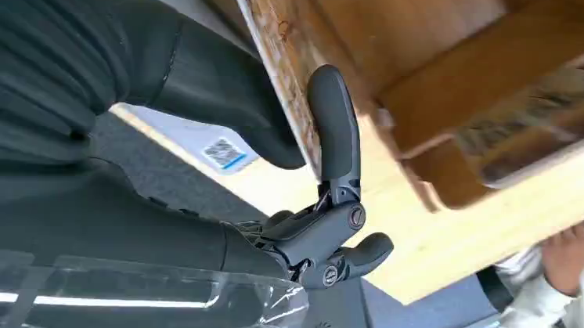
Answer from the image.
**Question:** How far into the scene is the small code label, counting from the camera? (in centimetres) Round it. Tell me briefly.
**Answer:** Maybe 25 cm.

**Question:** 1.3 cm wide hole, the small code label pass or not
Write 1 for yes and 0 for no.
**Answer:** 0

